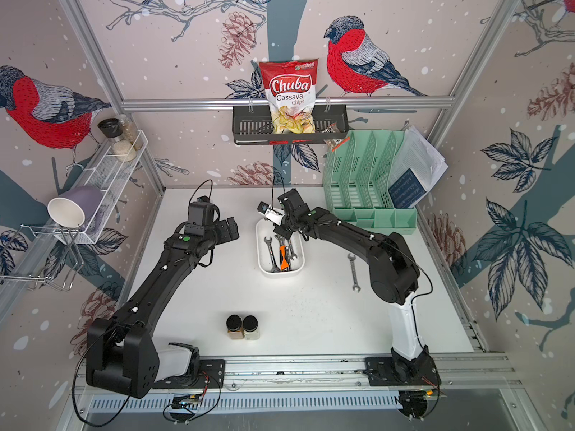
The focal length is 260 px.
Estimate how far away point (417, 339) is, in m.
0.619
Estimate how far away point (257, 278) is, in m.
0.947
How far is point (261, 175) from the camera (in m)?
1.244
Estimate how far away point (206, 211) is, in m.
0.651
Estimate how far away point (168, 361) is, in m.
0.551
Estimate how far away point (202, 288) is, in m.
0.916
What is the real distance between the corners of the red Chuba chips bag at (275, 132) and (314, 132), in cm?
13.4
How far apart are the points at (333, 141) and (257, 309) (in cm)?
62.9
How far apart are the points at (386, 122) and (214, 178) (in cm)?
79.3
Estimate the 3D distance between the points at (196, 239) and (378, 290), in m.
0.422
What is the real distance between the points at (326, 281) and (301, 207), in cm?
32.9
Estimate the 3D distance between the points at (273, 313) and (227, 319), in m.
0.176
